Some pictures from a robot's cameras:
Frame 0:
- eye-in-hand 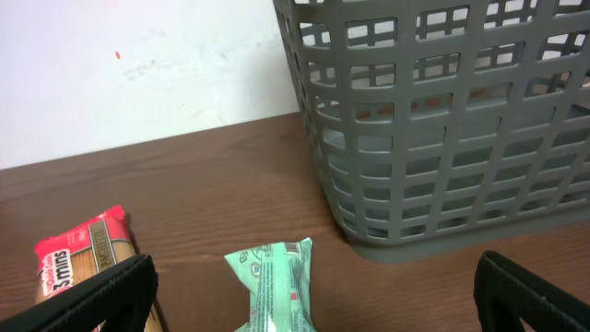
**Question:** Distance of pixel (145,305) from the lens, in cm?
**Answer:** Pixel (145,305) appears at a camera distance of 8.2 centimetres.

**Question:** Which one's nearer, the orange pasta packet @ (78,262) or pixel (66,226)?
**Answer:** In this photo, of the orange pasta packet @ (78,262) and pixel (66,226), the one closer to the camera is the orange pasta packet @ (78,262).

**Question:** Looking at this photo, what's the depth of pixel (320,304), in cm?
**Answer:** The camera depth at pixel (320,304) is 25.9 centimetres.

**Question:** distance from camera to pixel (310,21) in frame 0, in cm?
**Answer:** Pixel (310,21) in frame 0 is at a depth of 15.6 centimetres.

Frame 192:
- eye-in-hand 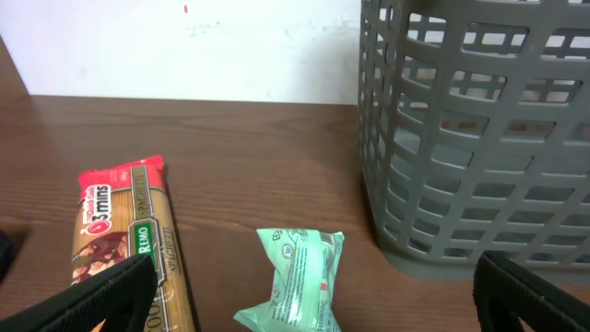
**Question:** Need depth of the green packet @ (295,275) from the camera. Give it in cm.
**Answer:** The range from the camera to the green packet @ (295,275) is 22.2 centimetres.

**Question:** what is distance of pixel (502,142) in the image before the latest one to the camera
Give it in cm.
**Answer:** The distance from the camera to pixel (502,142) in the image before the latest one is 19.4 centimetres.

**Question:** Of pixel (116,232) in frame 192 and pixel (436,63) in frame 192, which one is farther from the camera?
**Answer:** As for pixel (436,63) in frame 192 and pixel (116,232) in frame 192, the farther away is pixel (116,232) in frame 192.

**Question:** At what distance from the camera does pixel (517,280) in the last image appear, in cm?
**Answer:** In camera coordinates, pixel (517,280) in the last image has a depth of 7.2 centimetres.

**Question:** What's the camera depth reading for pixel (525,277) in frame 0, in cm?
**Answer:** Pixel (525,277) in frame 0 sits 7.2 centimetres from the camera.

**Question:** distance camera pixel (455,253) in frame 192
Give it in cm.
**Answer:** The picture puts pixel (455,253) in frame 192 at a depth of 24.0 centimetres.

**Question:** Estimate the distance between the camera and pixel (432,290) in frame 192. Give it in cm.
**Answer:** Pixel (432,290) in frame 192 sits 26.5 centimetres from the camera.

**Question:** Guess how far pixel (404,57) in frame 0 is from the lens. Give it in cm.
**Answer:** The estimated depth of pixel (404,57) in frame 0 from the camera is 15.1 centimetres.

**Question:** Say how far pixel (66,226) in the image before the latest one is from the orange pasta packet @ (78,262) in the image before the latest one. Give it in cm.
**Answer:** A straight line from pixel (66,226) in the image before the latest one to the orange pasta packet @ (78,262) in the image before the latest one would be 14.2 centimetres long.

